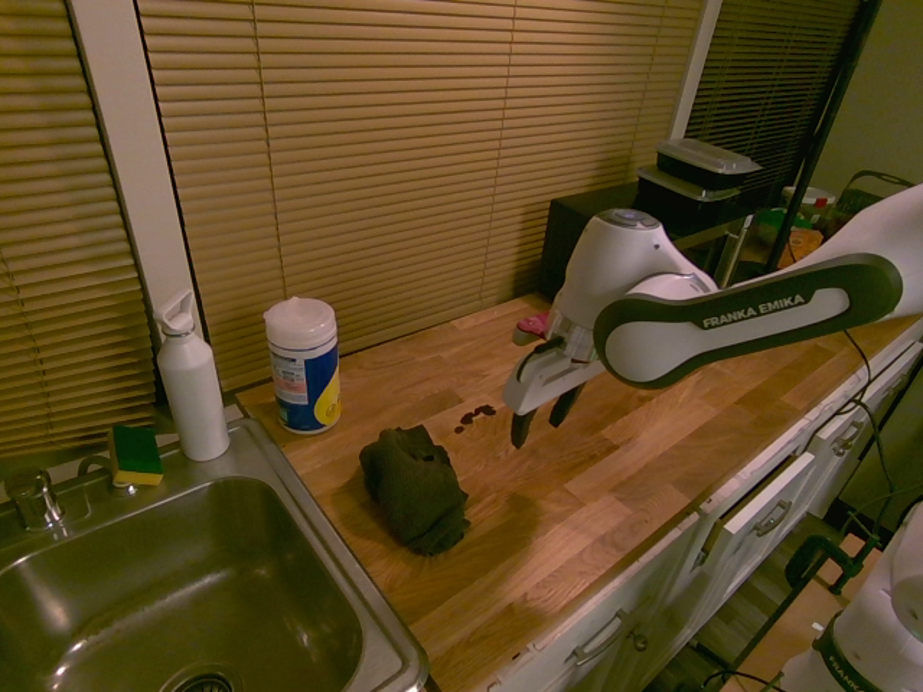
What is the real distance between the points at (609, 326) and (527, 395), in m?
0.16
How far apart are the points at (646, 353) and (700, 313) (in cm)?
6.1
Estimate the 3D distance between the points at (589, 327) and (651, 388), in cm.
12.8
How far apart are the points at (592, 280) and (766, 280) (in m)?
0.19
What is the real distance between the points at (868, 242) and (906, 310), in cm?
6.8
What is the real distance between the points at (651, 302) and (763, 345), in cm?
10.4
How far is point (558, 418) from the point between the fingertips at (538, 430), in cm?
4.0
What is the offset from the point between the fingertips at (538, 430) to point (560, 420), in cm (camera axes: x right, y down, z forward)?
3.5, -1.3, 1.7
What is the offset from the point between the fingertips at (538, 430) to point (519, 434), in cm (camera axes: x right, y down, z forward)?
-3.2, 0.0, -4.2
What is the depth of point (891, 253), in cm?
46.3
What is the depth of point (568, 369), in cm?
74.3
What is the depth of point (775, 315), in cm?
49.9
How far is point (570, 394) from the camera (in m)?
0.83
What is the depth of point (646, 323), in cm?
55.0
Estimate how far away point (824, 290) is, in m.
0.48
